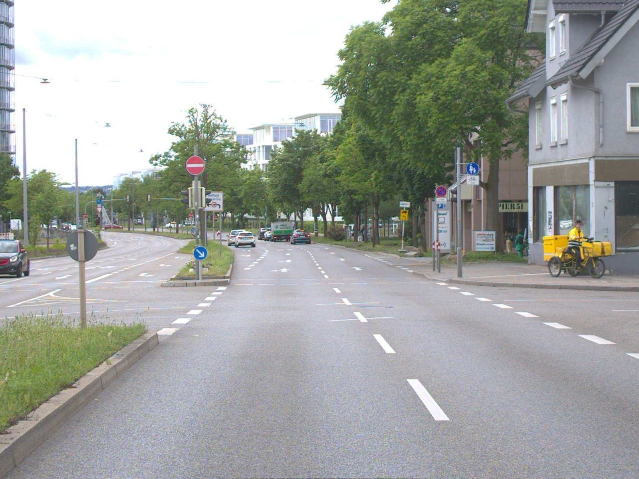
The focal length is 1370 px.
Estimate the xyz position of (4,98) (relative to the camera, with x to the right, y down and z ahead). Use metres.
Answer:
(-9.25, -4.12, 40.17)

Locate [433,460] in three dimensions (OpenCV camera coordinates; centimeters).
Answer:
(77, 149, 926)

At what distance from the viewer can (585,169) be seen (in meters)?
44.5

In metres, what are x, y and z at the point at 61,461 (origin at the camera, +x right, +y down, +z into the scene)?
(-1.74, 1.48, 9.21)

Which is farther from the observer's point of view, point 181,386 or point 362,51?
point 362,51

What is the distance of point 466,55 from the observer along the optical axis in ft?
187

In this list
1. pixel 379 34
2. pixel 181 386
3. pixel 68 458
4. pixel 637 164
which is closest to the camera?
pixel 68 458

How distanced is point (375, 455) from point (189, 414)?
2251 mm

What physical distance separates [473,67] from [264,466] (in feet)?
159

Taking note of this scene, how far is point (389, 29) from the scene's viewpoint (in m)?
60.2

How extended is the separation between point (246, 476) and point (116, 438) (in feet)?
6.20

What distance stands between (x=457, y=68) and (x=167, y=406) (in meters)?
46.1

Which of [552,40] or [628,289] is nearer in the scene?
[628,289]

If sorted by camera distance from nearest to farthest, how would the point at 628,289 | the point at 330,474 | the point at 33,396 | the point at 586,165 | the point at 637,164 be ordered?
the point at 330,474
the point at 33,396
the point at 628,289
the point at 637,164
the point at 586,165

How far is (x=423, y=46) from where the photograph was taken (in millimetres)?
58554

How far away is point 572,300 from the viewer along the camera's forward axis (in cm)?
3067

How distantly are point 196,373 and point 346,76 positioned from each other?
155 feet

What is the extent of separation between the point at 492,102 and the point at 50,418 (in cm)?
4741

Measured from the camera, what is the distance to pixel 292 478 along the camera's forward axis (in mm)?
8660

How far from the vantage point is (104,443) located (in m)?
9.86

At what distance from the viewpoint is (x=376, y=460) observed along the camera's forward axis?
9.32 meters

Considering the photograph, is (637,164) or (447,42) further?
(447,42)

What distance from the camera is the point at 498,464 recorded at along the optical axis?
29.9 ft
